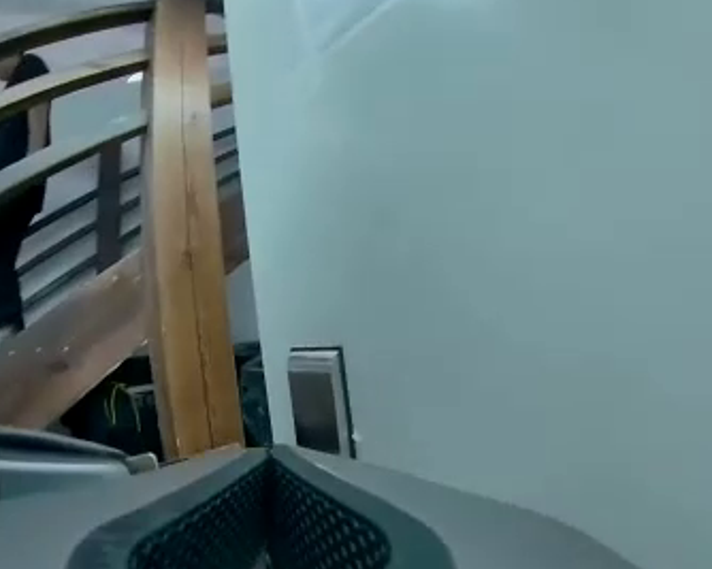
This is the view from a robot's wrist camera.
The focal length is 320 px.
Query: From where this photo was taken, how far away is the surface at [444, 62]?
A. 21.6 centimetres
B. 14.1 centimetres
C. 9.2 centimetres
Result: A. 21.6 centimetres
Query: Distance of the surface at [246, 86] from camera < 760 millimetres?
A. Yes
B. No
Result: A. Yes
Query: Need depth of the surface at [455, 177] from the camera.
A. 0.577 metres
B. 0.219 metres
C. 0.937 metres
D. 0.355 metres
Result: B. 0.219 metres
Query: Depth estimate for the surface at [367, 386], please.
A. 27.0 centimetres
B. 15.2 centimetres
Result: A. 27.0 centimetres
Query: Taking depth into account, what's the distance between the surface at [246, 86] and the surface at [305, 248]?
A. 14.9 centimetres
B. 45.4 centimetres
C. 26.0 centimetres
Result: C. 26.0 centimetres
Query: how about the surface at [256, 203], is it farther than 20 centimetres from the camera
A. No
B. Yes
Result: B. Yes
